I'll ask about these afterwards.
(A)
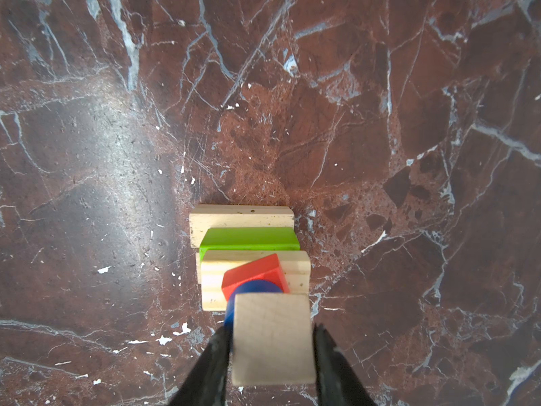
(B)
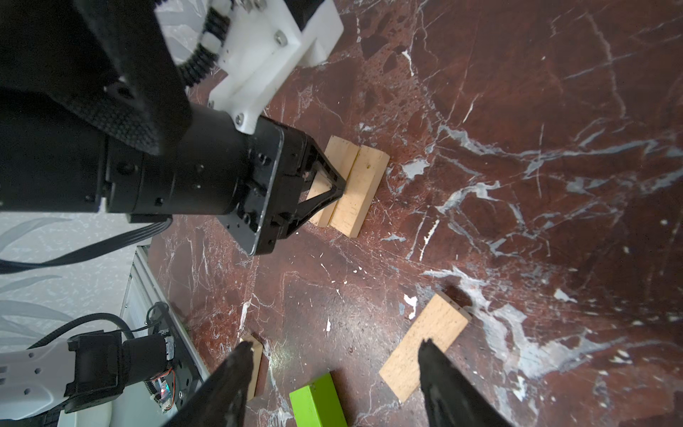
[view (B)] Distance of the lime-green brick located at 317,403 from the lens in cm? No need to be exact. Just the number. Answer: 20
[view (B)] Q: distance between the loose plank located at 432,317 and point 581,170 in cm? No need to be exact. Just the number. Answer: 12
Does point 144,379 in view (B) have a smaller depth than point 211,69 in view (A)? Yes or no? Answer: No.
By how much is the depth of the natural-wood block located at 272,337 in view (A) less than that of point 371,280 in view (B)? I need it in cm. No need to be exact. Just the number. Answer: 13
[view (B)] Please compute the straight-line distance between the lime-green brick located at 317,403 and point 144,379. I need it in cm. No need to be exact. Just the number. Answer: 35
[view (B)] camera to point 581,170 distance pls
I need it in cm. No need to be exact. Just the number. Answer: 14
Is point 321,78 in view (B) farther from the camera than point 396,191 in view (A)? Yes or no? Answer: Yes.
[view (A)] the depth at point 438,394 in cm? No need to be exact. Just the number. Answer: 26
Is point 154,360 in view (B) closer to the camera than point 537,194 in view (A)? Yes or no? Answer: No.
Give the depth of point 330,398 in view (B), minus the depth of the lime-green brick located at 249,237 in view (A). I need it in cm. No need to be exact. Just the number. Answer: 7
